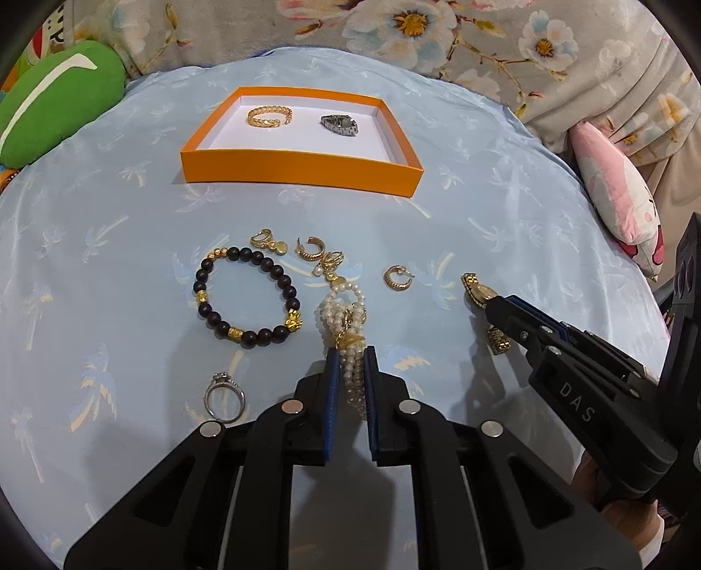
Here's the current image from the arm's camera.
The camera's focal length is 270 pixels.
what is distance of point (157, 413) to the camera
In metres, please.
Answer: Approximately 0.096 metres.
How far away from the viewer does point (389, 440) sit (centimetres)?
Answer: 6.6 centimetres, roughly.
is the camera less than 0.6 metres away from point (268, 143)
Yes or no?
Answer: Yes
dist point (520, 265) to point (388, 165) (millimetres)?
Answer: Straight line: 151 millimetres.
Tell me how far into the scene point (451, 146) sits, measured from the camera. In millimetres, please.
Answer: 334 millimetres or so.
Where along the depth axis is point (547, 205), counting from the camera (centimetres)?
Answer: I'd estimate 32.8 centimetres.
